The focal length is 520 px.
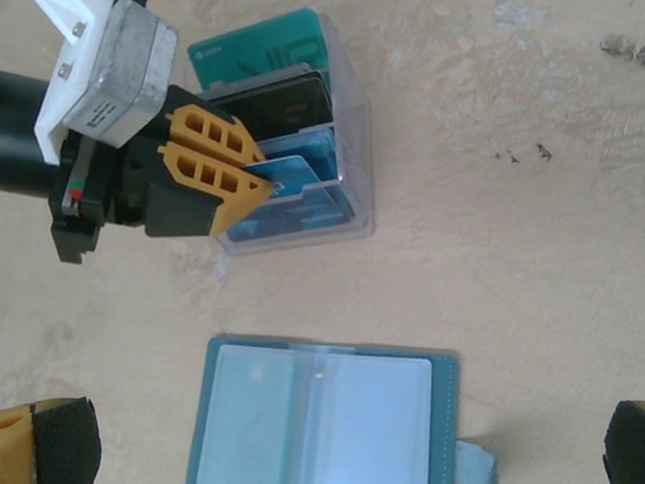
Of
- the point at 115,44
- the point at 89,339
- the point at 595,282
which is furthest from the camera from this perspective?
the point at 89,339

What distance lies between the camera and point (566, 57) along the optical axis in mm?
295

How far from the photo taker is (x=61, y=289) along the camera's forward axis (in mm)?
418

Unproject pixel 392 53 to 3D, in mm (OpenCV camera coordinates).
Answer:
(48, -128, 349)

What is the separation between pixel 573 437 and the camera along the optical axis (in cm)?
24.1

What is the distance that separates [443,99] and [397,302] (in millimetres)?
131

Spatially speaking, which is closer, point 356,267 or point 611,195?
point 611,195

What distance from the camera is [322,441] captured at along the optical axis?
28.6 centimetres

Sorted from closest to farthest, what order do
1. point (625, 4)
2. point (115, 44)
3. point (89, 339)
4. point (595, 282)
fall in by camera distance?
point (115, 44)
point (595, 282)
point (625, 4)
point (89, 339)

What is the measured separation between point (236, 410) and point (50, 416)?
24.0cm

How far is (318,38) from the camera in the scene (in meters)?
0.298

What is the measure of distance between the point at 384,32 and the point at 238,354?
237mm

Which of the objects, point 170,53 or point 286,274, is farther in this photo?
point 286,274

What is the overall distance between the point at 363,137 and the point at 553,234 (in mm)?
126

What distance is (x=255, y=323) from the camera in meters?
0.334

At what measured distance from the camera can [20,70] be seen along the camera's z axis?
539mm

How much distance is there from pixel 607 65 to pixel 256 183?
0.681 ft

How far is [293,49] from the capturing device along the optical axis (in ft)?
1.004

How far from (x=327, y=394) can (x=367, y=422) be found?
2.8 centimetres

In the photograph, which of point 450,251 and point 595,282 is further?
point 450,251

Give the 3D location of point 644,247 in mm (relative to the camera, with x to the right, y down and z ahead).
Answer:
(160, 3, 250)

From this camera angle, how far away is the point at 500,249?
281 millimetres

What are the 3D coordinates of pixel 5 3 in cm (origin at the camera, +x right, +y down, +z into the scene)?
(-35.6, -26.9, 59.3)
